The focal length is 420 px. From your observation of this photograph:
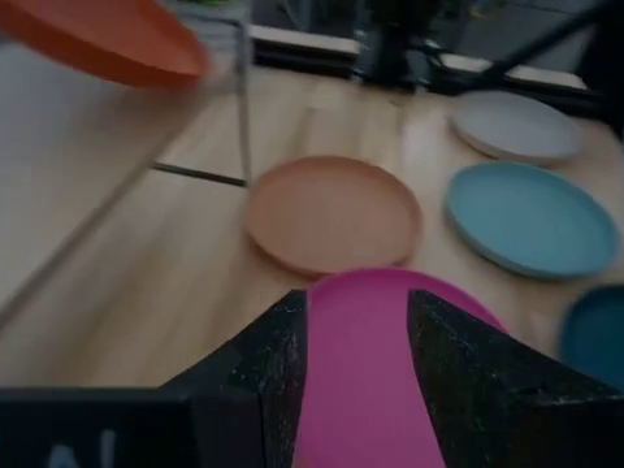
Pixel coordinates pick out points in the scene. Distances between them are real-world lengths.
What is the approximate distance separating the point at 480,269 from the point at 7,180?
383 mm

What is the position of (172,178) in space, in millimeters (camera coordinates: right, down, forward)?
(-154, -61, 470)

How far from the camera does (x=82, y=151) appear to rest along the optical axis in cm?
26.7

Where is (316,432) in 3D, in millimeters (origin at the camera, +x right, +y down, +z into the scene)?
(3, 135, 284)

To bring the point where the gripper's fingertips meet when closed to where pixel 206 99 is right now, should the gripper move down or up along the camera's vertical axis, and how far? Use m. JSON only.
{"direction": "up", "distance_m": 0.129}

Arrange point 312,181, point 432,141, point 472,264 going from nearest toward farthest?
point 472,264
point 312,181
point 432,141

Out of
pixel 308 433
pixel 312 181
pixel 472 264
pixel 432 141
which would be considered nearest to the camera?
pixel 308 433

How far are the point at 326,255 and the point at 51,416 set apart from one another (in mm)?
372

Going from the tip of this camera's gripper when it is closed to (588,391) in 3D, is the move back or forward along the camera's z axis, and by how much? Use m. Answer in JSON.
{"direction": "back", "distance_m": 0.052}

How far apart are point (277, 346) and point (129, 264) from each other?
0.34m

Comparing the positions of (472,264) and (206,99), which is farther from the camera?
(472,264)

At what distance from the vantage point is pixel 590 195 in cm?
48.8

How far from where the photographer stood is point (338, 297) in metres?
0.36

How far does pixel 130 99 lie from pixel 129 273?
5.78 inches

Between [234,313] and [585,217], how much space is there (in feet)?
1.33

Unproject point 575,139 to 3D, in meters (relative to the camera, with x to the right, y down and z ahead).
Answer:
(0.387, -0.138, 0.602)

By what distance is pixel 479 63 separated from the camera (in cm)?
77.6

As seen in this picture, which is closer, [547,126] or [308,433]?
[308,433]

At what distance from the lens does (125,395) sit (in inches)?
1.42

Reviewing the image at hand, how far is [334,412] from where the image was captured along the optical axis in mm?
295

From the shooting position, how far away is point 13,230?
8.47 inches

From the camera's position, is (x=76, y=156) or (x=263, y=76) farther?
(x=263, y=76)

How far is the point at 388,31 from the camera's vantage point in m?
0.66

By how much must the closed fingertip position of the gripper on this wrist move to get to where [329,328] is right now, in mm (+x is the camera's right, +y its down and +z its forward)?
(1, 57, 236)

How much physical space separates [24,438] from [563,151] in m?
0.67

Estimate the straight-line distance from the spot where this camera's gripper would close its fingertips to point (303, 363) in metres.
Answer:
0.02

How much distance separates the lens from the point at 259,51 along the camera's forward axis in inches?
28.80
